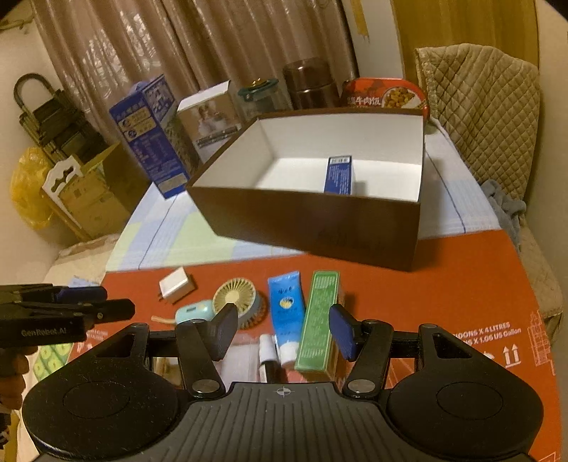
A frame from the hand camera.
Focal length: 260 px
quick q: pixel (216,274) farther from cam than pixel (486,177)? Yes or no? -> No
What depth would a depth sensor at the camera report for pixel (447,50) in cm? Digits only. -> 41.2
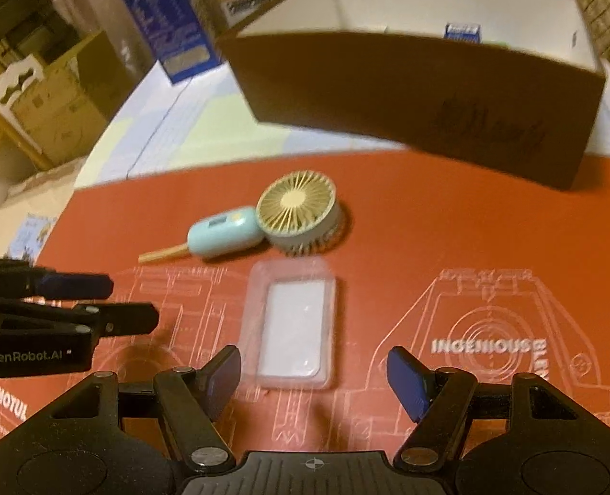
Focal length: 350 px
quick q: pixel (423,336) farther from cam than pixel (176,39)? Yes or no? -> No
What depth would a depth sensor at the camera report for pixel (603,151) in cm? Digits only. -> 25.4
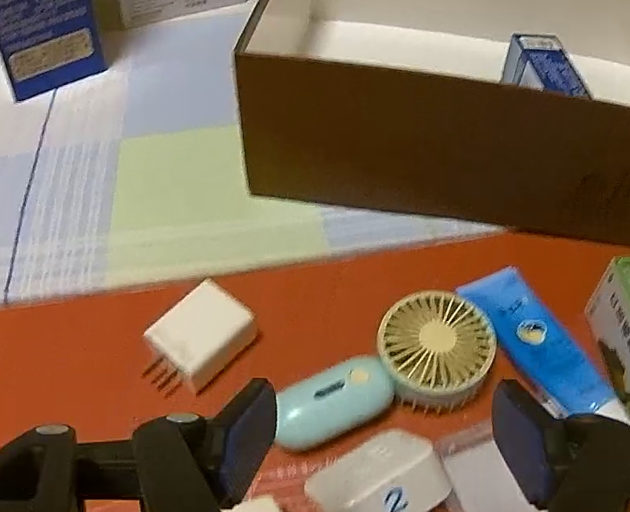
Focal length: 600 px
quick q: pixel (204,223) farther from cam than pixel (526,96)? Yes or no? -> Yes
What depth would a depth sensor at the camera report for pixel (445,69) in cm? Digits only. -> 50.8
